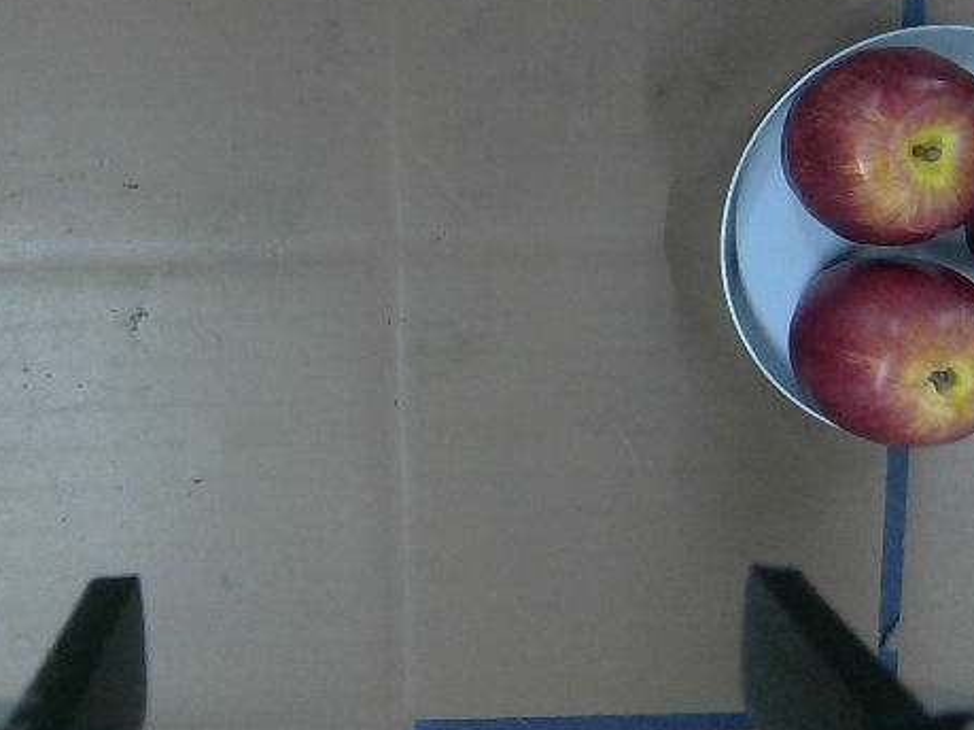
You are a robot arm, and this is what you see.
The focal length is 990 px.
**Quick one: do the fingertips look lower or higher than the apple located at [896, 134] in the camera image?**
Lower

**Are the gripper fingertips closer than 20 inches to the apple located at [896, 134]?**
Yes

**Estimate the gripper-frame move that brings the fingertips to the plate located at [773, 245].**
6.6 inches right / 1.1 inches up / 11.2 inches forward

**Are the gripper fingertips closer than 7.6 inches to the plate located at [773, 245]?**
No

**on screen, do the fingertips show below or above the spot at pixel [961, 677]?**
Above

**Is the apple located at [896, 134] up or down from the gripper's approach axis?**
Up

